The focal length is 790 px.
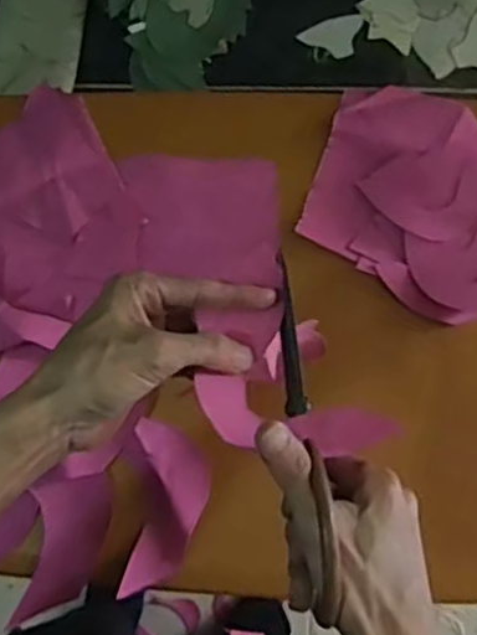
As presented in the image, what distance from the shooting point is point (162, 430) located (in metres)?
0.737

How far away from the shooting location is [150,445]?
734 millimetres

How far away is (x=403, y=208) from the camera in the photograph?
789mm

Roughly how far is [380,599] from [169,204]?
18.10 inches

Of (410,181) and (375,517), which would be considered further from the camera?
(410,181)

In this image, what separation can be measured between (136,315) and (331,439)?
12.8 cm

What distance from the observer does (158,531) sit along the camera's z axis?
2.362 feet

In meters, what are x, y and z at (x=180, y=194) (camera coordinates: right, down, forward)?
(-0.058, -0.125, 0.793)

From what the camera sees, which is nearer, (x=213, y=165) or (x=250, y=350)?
(x=250, y=350)

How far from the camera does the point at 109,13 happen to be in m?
0.910

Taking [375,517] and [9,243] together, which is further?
[9,243]

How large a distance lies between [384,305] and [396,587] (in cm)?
36.8

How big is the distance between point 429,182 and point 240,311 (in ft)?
1.272

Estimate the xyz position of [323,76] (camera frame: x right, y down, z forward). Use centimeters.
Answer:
(10.4, -29.3, 94.0)

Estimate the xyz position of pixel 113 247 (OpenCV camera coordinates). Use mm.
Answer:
(-125, -70, 787)

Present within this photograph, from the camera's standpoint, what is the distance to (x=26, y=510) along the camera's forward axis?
2.358ft

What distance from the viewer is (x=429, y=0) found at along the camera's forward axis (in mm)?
940

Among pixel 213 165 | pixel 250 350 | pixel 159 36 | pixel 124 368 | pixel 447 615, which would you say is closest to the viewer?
pixel 124 368

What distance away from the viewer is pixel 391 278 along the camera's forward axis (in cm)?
77.8

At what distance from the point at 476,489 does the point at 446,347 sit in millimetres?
123

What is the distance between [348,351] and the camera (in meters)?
0.764

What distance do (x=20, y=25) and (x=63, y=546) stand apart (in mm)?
590

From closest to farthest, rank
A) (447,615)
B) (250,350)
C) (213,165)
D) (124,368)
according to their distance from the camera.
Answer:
(124,368)
(250,350)
(213,165)
(447,615)
